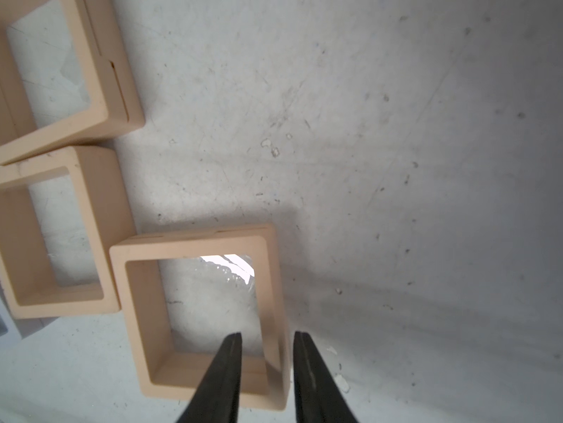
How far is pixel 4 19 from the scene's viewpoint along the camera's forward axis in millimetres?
104

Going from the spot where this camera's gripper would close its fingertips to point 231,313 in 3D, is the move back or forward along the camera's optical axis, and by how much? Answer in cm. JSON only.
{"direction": "forward", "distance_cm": 2.6}

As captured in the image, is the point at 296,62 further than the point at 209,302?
No

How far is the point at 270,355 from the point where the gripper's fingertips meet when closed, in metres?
0.006

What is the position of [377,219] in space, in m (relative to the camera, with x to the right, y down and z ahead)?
(0.040, 0.003, 0.102)

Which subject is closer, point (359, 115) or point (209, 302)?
point (359, 115)

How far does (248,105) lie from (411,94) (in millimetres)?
64

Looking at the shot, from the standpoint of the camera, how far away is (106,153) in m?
0.108

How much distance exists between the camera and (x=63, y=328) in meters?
0.147

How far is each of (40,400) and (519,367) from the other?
0.966 feet

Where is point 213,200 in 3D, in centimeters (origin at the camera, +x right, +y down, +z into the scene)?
(-3.2, -0.5, 10.9)

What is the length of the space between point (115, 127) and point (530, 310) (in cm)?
18.4

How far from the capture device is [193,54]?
0.100m

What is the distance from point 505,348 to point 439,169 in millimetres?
74

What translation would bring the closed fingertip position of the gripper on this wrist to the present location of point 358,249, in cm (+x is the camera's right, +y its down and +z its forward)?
(3.9, -3.5, 1.1)

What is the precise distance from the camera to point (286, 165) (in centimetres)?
10.3

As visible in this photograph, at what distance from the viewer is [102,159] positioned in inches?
4.14

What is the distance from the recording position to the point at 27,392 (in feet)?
0.551

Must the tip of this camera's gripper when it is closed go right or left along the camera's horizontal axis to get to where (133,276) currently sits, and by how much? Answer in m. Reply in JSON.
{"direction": "left", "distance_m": 0.063}

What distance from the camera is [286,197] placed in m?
0.105

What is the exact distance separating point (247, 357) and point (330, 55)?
0.448 feet

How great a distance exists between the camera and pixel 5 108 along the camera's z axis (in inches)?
4.07

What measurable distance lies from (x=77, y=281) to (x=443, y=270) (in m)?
0.187

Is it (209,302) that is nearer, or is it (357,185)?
(357,185)

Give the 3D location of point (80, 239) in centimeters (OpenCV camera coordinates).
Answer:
(-11.0, 1.4, 12.3)
